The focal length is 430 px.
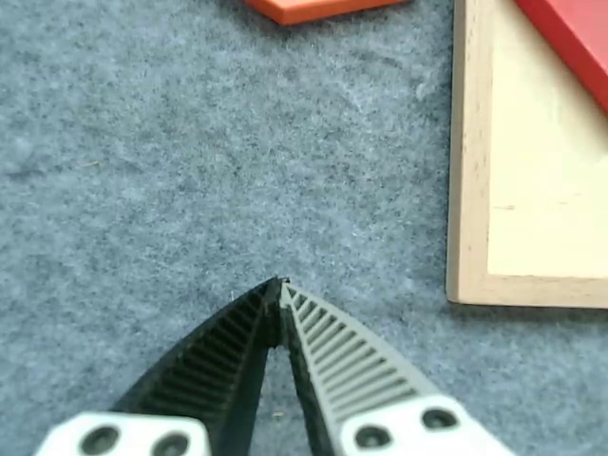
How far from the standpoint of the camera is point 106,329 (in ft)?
0.410

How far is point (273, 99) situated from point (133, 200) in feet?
0.171

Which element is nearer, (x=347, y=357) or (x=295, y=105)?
(x=347, y=357)

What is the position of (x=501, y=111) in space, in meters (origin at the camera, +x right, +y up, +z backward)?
(0.063, 0.037, -0.138)

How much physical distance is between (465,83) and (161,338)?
118 mm

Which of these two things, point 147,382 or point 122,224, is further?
point 122,224

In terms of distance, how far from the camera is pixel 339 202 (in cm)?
13.3

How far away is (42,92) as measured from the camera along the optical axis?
0.413 feet

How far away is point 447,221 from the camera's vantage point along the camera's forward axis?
0.135 meters

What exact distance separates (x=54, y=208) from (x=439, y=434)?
11.6cm

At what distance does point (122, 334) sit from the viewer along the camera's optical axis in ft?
0.411

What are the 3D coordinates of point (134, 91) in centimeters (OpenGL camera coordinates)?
(-5.1, 4.1, -12.9)

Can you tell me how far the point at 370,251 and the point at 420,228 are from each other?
18mm

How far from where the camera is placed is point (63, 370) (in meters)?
0.123

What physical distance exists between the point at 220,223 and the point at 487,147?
0.087 metres

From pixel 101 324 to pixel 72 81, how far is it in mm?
72

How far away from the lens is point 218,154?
130 millimetres

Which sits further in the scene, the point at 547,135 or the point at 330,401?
the point at 547,135

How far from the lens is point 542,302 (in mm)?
129

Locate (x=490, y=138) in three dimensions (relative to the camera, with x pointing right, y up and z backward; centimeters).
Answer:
(5.9, 2.8, -13.6)

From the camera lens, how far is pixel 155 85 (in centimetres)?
12.9
